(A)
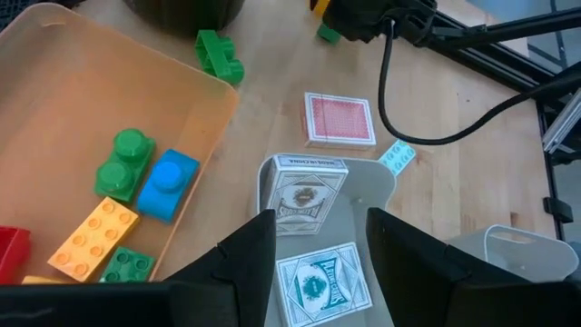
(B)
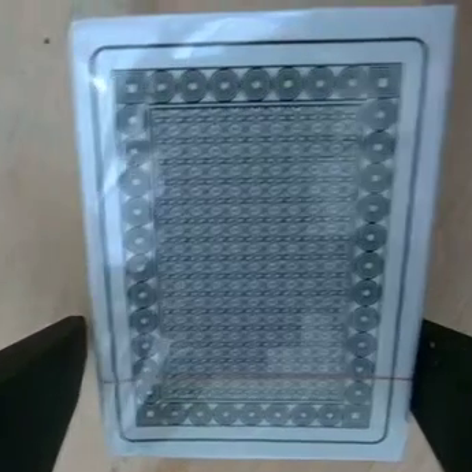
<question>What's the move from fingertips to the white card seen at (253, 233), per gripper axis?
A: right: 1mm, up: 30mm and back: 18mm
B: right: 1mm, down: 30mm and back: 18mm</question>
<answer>A</answer>
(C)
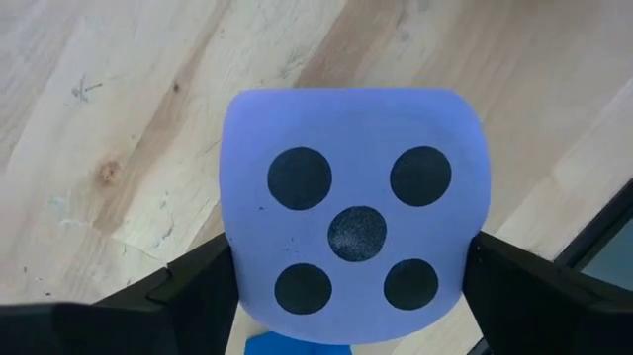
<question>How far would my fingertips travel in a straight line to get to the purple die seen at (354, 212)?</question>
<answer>22mm</answer>
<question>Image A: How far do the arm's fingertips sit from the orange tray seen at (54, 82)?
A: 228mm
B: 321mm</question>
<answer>B</answer>
